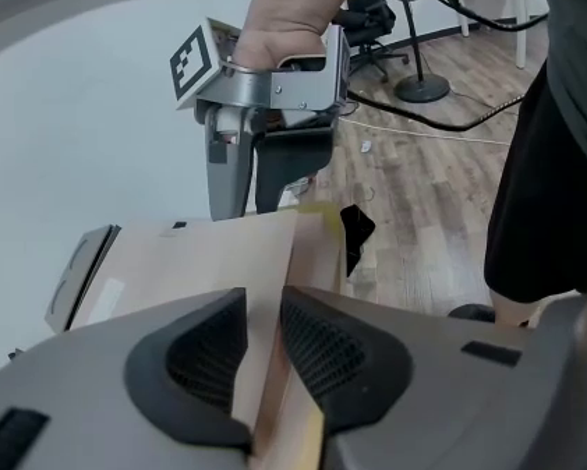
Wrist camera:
How far is the surface at (169, 105) to the surface at (261, 194)?
a: 74.8 centimetres
b: 164.1 centimetres
c: 359.9 centimetres
d: 789.5 centimetres
a
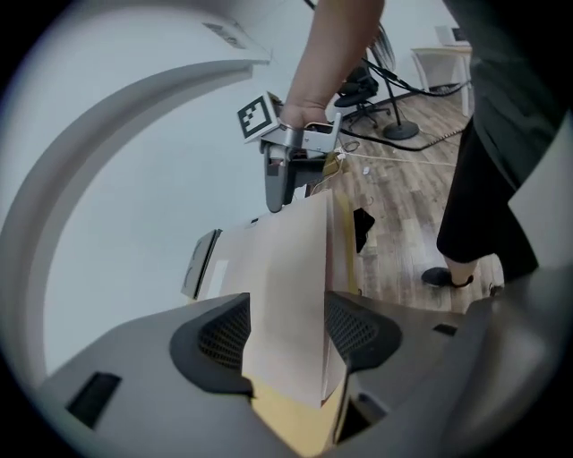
How far is the surface at (334, 313) to the surface at (285, 229)?
a: 6.2 centimetres
b: 13.8 centimetres
c: 4.2 centimetres
d: 9.3 centimetres
b
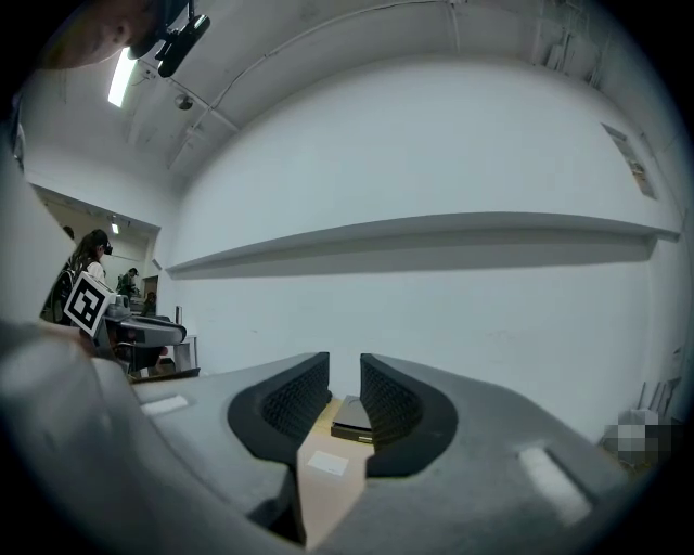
How far is the surface at (362, 199) to the surface at (339, 129)?
a: 49.5 centimetres
b: 83.7 centimetres
a
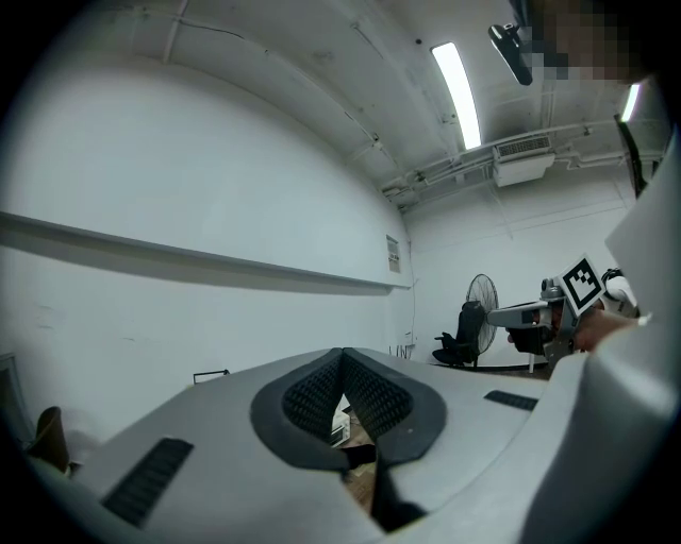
How far is the surface at (443, 277) to the surface at (411, 224)?
a: 118.8 centimetres
b: 26.5 centimetres
c: 56.1 centimetres
a
